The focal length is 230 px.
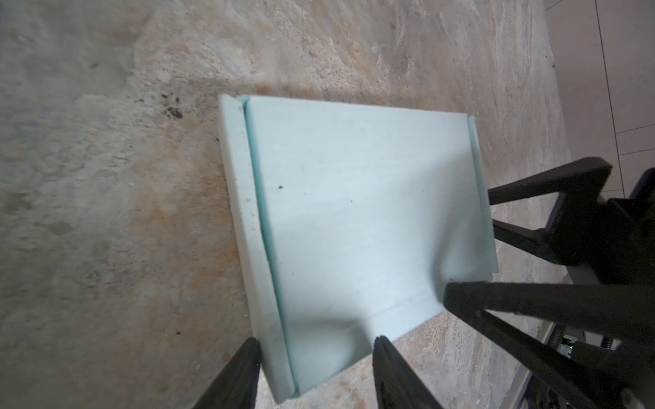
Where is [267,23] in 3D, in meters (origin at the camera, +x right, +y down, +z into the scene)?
(-0.028, -0.103, 0.130)

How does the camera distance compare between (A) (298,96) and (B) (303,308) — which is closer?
(B) (303,308)

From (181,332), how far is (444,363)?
20.8cm

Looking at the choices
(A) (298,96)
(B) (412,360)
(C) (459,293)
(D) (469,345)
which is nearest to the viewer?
(C) (459,293)

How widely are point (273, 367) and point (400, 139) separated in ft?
0.365

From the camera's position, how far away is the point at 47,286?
8.2 centimetres

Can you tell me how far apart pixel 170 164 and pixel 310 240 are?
0.072 m

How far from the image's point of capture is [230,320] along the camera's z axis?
0.112 metres

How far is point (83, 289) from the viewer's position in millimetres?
86

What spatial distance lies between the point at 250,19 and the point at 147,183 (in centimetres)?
9.8

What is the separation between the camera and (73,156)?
0.087m

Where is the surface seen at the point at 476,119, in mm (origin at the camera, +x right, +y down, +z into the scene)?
(174, -99, 248)

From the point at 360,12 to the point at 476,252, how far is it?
0.177 m

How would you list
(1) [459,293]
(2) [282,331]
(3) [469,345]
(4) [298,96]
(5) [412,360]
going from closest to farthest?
(2) [282,331]
(1) [459,293]
(4) [298,96]
(5) [412,360]
(3) [469,345]

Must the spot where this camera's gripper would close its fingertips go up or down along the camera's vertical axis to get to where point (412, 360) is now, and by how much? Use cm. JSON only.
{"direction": "down", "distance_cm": 5.2}

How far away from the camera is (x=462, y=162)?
14.3cm

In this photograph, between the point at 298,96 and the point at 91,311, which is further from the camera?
the point at 298,96

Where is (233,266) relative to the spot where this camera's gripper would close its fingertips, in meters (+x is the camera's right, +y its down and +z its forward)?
(-0.040, -0.028, 0.020)

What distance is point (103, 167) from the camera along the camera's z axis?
0.091 m

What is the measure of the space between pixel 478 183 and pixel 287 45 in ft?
0.474

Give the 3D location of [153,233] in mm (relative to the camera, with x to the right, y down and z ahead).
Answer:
(-70, 7, 98)

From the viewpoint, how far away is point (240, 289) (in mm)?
115

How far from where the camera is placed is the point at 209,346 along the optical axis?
10.7 cm

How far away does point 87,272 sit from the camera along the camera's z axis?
0.286 ft

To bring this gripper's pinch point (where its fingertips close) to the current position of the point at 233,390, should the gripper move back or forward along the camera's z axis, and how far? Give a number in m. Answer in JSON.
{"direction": "back", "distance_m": 0.028}

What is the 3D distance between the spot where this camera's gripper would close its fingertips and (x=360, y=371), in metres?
0.076
